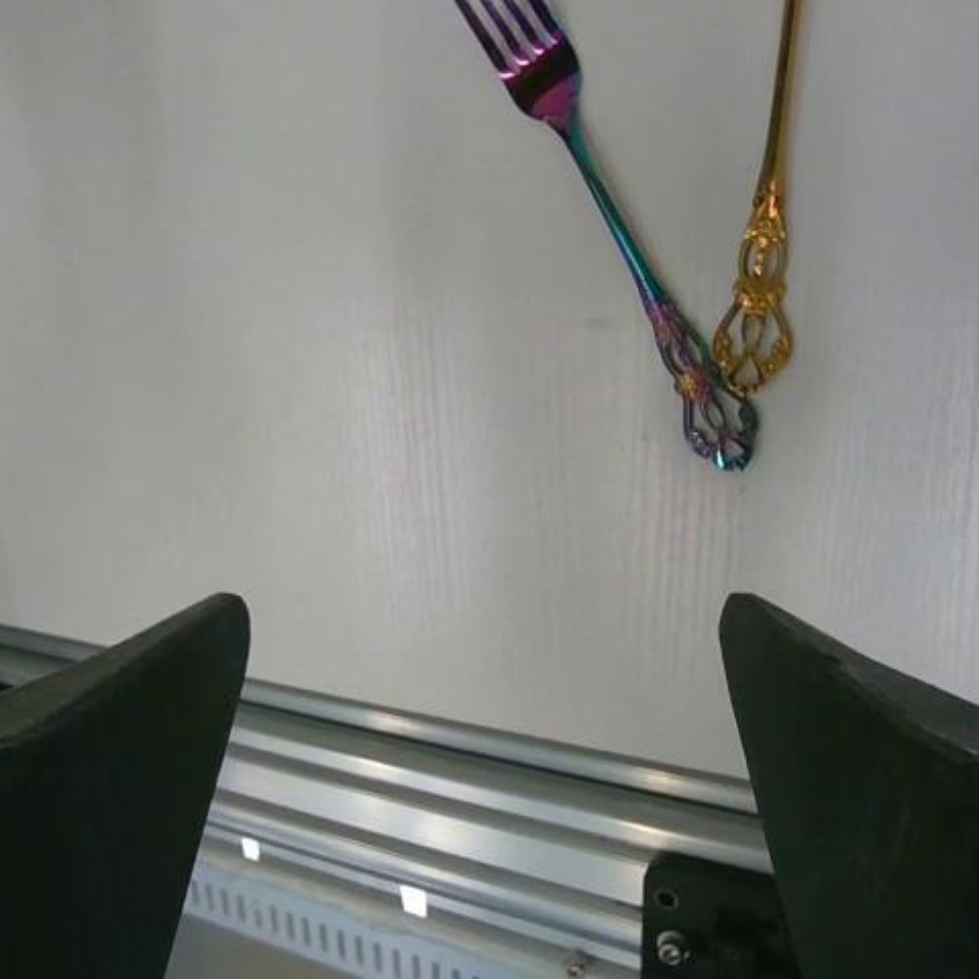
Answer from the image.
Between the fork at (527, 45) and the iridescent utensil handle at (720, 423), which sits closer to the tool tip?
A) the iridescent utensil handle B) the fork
A
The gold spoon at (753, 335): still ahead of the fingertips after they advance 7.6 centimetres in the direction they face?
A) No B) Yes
B
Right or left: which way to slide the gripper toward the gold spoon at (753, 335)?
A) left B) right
B
